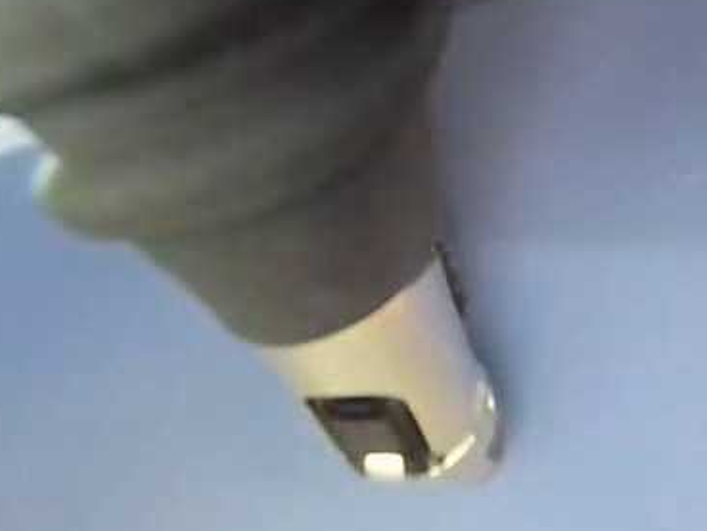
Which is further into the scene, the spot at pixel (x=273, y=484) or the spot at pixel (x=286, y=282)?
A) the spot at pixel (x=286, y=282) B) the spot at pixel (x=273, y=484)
B
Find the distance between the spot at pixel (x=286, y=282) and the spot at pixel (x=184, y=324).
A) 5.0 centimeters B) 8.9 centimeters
A
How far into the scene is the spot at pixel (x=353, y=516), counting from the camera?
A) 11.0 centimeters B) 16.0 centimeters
A
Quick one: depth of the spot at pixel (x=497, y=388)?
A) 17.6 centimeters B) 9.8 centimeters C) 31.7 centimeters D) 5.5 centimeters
B
